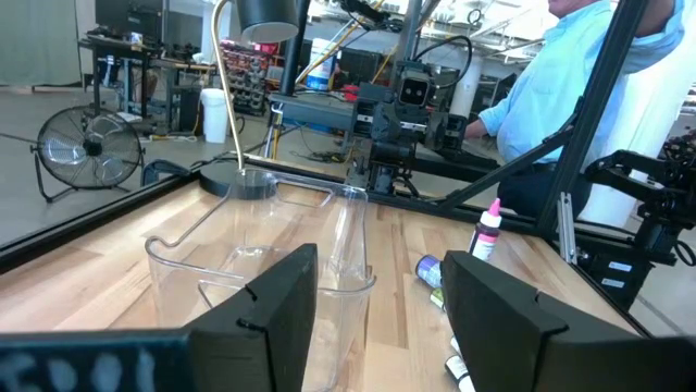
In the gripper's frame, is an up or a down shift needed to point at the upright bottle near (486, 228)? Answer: down
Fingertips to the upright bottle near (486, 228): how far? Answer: 31.7 cm
